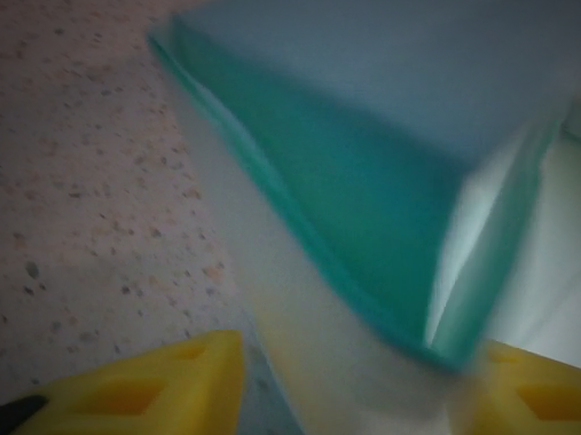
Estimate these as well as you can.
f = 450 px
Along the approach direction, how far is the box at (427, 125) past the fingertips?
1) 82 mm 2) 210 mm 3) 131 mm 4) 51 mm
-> 1)
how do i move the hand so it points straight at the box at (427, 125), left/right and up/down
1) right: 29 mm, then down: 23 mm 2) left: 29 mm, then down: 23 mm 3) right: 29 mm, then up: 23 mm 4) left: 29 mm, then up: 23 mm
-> 3)
